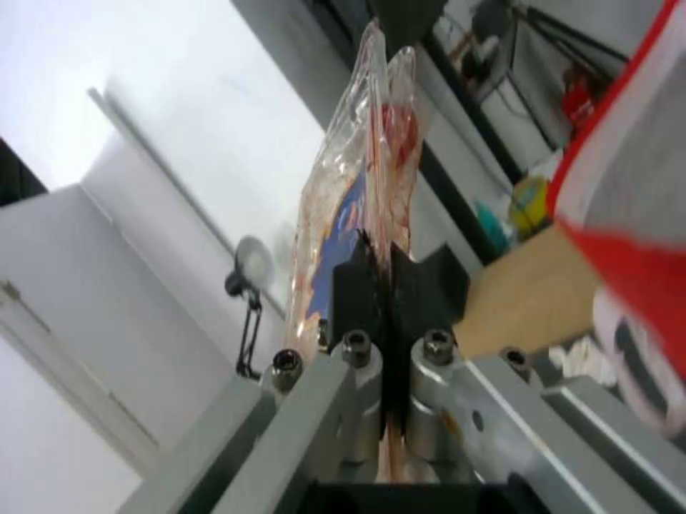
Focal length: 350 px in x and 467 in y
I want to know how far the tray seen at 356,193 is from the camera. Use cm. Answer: Approximately 16.2 cm
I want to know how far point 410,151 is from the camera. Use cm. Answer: Approximately 16.5 cm
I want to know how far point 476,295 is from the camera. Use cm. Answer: Approximately 81.0 cm
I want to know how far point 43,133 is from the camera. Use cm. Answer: Approximately 131.8 cm
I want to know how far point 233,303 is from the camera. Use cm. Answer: Approximately 122.6 cm
